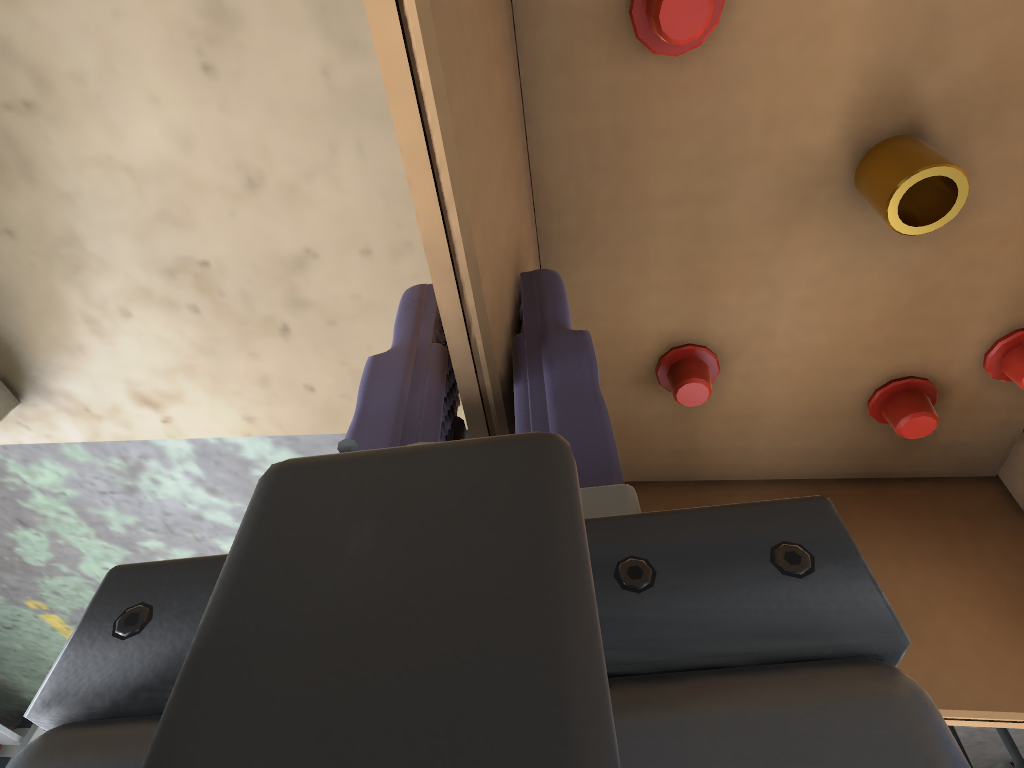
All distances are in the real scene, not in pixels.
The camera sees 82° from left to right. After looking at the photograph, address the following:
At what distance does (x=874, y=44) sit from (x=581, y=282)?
4.03 inches

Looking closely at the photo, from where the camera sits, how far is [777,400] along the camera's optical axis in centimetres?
23.1

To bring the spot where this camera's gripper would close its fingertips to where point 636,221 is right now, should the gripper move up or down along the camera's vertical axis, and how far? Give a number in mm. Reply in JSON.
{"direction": "up", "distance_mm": 36}

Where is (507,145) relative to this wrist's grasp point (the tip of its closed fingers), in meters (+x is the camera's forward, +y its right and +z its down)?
(-0.021, 0.005, -0.039)

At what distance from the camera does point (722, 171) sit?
176 millimetres

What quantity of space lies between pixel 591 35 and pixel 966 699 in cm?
23.0

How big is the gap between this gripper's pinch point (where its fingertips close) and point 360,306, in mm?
168

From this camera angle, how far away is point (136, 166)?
26.6 centimetres

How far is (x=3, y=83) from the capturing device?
9.69 inches

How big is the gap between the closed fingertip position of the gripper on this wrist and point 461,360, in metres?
0.050

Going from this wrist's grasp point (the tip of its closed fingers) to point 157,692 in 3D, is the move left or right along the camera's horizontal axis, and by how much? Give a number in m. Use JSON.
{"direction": "left", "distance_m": 0.032}

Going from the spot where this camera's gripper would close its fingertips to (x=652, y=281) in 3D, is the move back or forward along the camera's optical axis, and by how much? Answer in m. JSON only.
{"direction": "forward", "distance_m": 0.045}

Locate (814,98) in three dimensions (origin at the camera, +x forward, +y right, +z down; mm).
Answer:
(161, 83, -79)

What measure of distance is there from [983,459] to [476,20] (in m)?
0.260

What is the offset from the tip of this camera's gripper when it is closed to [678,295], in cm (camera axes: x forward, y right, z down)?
(4.7, 6.5, -1.4)

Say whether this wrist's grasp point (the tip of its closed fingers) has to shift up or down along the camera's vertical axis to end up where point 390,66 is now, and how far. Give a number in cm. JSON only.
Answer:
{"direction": "up", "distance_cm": 2.6}

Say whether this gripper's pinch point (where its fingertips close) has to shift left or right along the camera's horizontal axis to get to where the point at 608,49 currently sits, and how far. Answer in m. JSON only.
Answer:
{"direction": "right", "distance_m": 0.032}

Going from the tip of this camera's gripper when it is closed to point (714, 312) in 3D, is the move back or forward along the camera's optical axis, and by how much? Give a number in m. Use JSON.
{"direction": "forward", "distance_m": 0.050}

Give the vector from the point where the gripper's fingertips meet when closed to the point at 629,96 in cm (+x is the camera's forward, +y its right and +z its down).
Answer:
(0.8, 4.0, -6.5)

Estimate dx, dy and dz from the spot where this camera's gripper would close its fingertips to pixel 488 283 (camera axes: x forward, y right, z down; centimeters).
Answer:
(-5.1, 0.2, -0.2)
